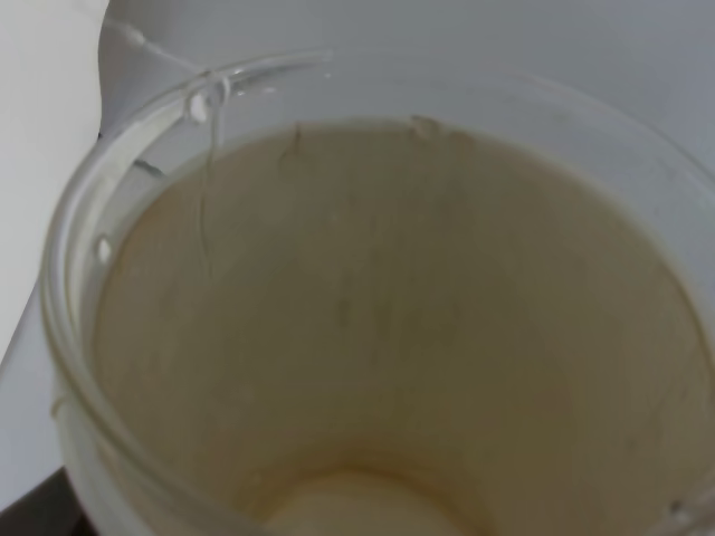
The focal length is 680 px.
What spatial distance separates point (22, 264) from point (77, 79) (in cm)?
8.3

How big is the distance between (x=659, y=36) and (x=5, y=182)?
239 millimetres

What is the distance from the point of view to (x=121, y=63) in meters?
0.266

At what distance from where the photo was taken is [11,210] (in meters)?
0.264

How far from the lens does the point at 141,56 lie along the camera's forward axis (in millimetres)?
273

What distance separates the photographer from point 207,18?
29.1 cm

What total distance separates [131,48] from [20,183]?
0.218 ft

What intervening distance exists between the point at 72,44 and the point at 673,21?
20.8 cm

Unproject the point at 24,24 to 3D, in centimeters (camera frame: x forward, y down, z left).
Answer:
(22.2, -7.9, 10.8)

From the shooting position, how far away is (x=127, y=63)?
0.270 m

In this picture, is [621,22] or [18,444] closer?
[621,22]

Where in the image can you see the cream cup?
(380, 336)

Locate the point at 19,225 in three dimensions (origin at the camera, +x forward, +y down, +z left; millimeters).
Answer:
(271, -17, 134)

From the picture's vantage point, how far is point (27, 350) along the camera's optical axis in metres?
0.304

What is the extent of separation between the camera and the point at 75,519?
0.077m

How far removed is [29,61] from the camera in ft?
0.759

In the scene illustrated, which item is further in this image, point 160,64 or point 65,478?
point 160,64
